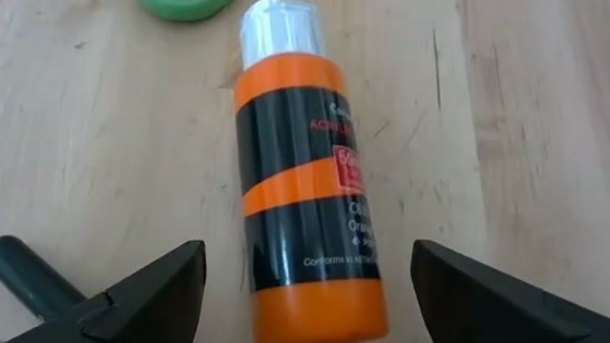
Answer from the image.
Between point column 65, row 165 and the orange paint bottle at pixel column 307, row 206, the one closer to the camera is the orange paint bottle at pixel column 307, row 206.
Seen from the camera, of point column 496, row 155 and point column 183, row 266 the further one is point column 496, row 155.
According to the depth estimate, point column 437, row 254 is 9.8 cm from the camera.
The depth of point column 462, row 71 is 15.7 cm.
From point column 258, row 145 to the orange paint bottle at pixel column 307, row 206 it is 2.1 cm.
